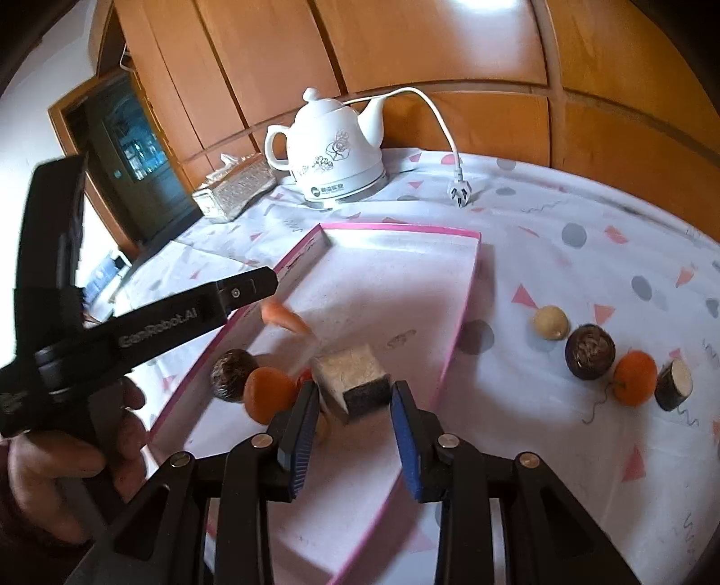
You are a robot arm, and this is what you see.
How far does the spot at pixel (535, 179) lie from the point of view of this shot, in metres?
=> 0.302 m from the camera.
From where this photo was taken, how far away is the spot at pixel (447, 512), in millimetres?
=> The depth is 52 mm.
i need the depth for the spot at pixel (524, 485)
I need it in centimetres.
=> Approximately 5.4 cm.
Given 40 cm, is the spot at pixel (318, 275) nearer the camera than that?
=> yes
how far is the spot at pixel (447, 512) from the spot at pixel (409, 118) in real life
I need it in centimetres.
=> About 52.0 cm apart.
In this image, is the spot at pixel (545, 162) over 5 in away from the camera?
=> yes
